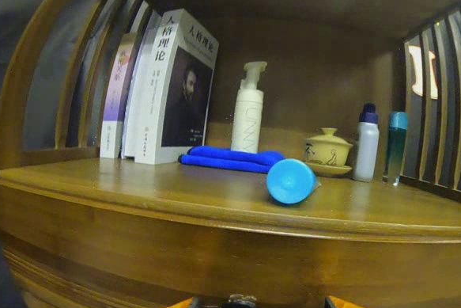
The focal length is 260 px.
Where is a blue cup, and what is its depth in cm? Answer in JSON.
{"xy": [291, 180], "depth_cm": 16.9}
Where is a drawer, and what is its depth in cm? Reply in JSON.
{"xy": [255, 278], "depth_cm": 14.8}
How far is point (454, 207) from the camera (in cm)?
23.1
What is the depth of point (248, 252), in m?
0.145
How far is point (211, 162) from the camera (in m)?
0.344
